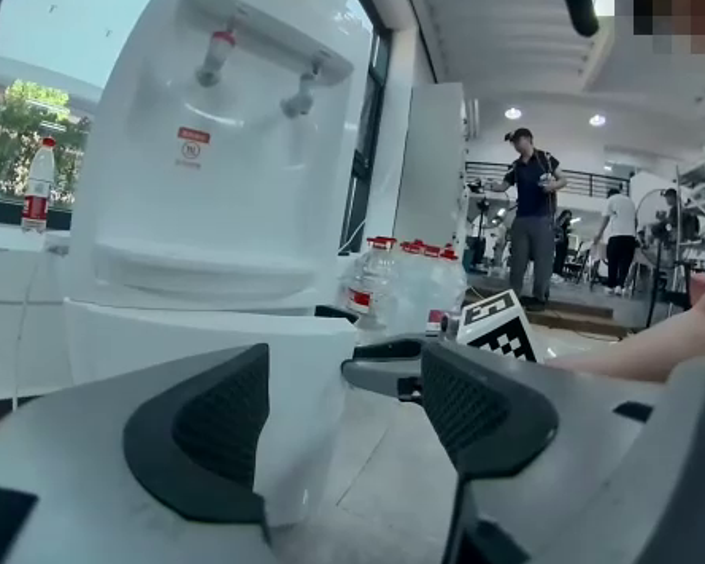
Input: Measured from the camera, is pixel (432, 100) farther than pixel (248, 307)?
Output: Yes.
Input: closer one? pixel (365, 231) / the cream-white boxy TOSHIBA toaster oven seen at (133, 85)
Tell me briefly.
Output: I can't tell, because I don't see any cream-white boxy TOSHIBA toaster oven.
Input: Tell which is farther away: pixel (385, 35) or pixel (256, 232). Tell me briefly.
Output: When pixel (385, 35) and pixel (256, 232) are compared by camera distance, the farther is pixel (385, 35).
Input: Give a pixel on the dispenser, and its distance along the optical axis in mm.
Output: (232, 148), 224 mm
